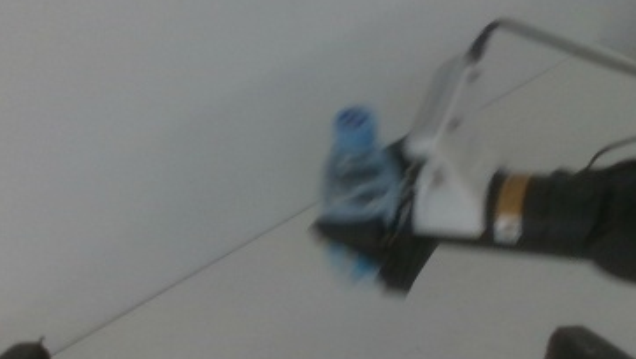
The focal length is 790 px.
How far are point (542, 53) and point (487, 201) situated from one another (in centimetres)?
44.0

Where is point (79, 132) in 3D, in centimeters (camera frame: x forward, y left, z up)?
(63.2, 19.1, 3.7)

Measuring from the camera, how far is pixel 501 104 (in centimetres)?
92.1

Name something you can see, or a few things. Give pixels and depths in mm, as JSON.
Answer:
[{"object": "held bottle", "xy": [357, 189], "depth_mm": 586}]

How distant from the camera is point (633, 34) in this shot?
1.014 m

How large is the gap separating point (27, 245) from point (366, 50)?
0.359 meters

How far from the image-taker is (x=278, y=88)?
2.391 feet

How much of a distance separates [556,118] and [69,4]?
0.548 m

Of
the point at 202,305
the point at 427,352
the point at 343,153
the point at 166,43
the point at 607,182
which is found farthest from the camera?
the point at 202,305

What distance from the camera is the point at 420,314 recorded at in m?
0.726

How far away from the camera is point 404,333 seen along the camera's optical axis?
71.2 cm

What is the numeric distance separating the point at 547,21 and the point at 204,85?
430 millimetres

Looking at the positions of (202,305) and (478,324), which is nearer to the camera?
(478,324)

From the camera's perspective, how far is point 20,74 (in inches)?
22.63

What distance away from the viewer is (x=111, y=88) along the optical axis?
627 millimetres

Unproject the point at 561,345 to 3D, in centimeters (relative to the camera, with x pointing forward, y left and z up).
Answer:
(11.1, -3.3, -2.3)

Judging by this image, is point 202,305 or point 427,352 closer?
point 427,352

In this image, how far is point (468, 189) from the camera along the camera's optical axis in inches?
21.28
